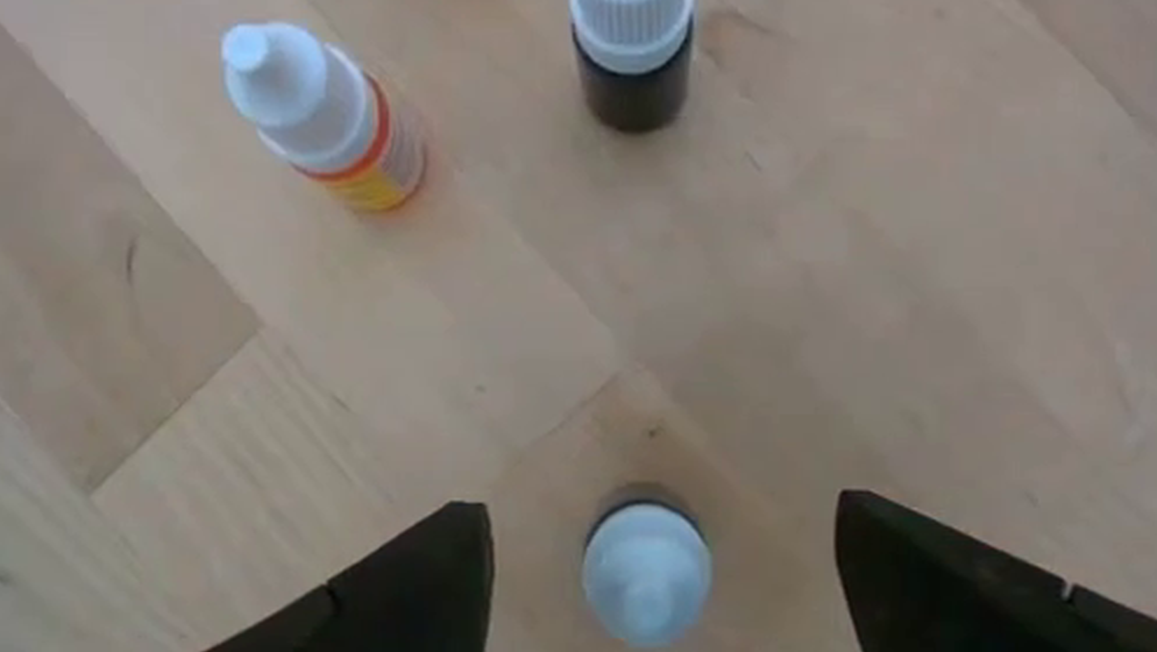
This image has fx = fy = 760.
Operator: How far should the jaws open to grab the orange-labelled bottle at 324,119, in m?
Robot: 0.017 meters
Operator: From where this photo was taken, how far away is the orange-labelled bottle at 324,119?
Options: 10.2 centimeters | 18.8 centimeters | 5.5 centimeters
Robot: 10.2 centimeters
